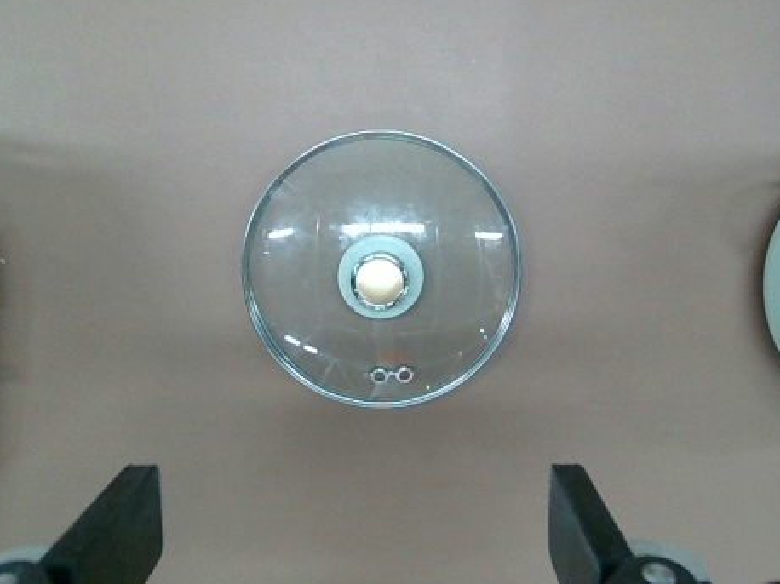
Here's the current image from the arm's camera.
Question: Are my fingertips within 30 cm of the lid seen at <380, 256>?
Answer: no

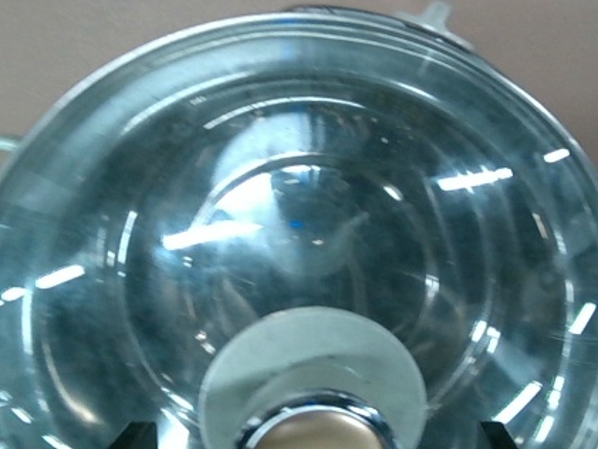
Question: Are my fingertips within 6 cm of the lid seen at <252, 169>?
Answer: no

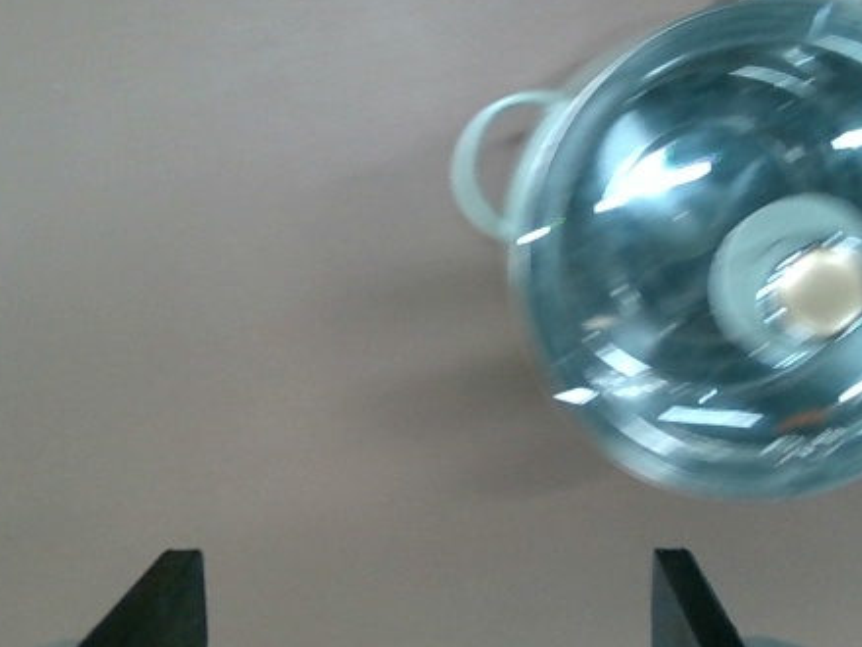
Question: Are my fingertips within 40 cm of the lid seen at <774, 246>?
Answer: yes

